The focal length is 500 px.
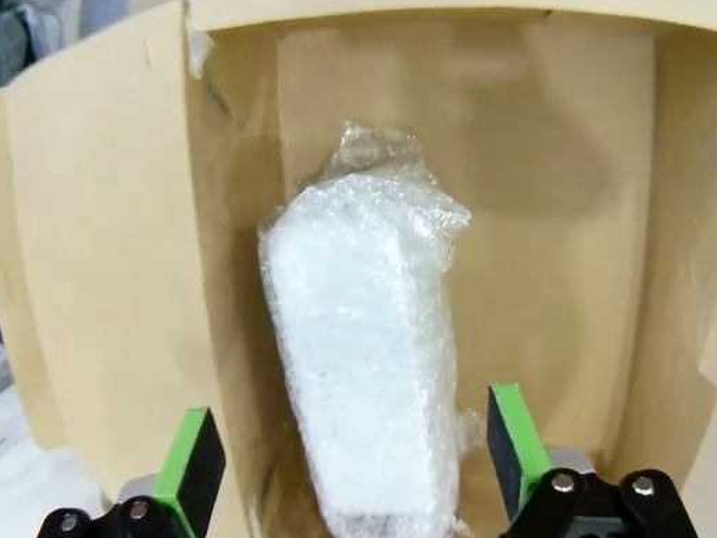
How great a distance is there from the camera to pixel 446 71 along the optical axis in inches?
8.30

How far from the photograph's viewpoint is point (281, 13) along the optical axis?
0.446ft

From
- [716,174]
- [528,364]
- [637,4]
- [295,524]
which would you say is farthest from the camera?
[528,364]

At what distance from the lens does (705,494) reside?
0.249m

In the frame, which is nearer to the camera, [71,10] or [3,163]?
[3,163]

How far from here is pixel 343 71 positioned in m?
0.218

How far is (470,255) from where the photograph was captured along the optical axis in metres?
0.234

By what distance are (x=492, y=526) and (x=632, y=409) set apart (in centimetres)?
9.4

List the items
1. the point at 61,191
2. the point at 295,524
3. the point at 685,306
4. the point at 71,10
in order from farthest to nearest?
1. the point at 71,10
2. the point at 295,524
3. the point at 61,191
4. the point at 685,306

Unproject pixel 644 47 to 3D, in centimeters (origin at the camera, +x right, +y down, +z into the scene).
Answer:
(13.1, -10.1, 19.1)

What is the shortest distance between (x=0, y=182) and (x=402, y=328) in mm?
241

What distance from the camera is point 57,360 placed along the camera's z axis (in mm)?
244

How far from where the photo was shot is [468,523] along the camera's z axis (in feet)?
0.736

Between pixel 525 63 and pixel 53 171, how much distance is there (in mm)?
219

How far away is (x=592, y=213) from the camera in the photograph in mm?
219

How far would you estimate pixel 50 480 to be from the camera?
1.242 m

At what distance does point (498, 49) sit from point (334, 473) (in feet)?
0.629

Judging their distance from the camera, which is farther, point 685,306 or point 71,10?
point 71,10

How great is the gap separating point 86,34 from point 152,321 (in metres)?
1.325

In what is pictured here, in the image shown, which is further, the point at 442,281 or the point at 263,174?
the point at 263,174

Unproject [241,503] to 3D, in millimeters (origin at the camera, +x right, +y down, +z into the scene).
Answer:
(-50, 101, 197)

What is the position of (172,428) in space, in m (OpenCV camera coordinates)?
(-0.078, 0.068, 0.198)

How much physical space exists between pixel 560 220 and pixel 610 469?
0.150m
